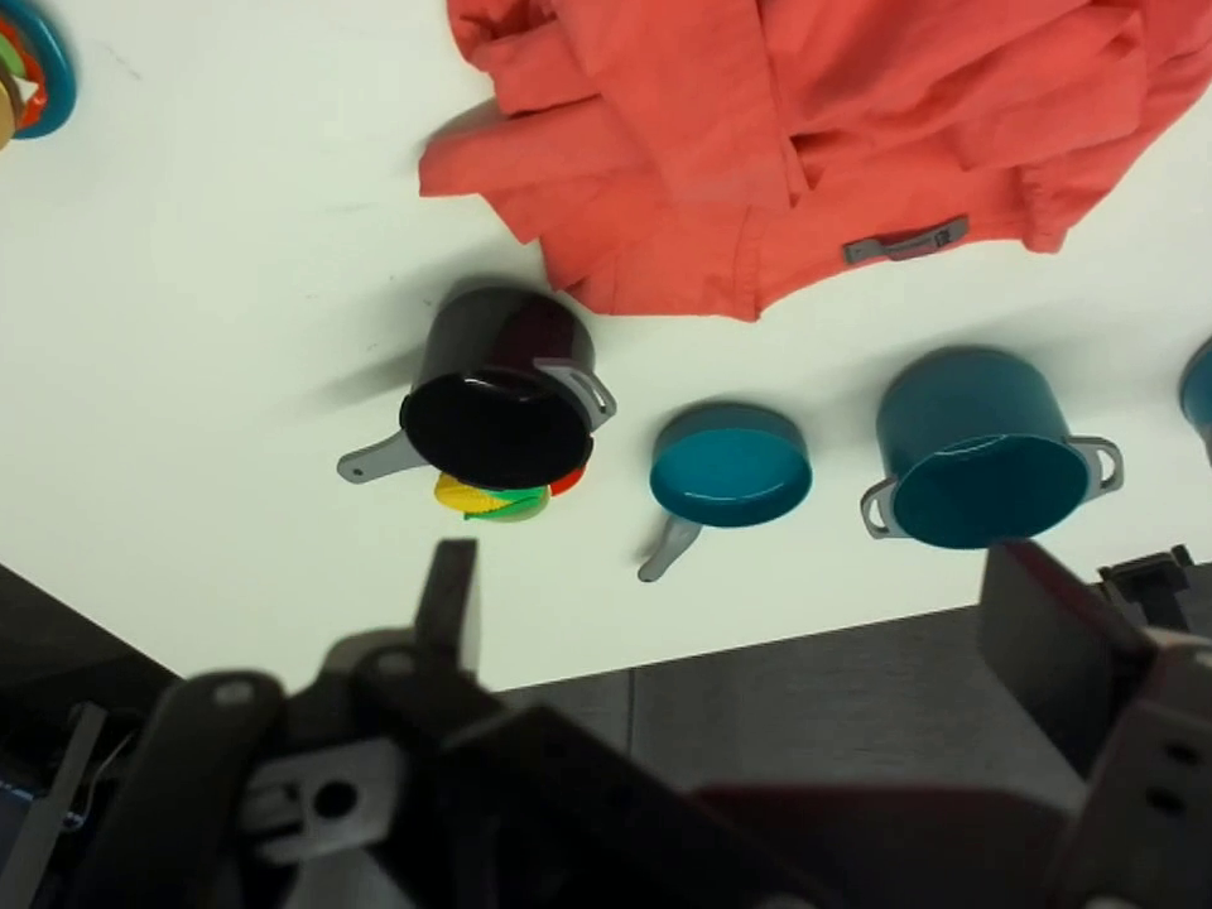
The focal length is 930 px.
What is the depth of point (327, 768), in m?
0.113
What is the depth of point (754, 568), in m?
0.823
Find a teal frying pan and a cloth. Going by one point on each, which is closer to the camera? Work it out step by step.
Teal frying pan: pixel (730, 475), depth ≈ 71.4 cm
Cloth: pixel (665, 139), depth ≈ 46.8 cm
Depths: 46.8 < 71.4
Closer: cloth
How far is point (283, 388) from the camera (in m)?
0.680
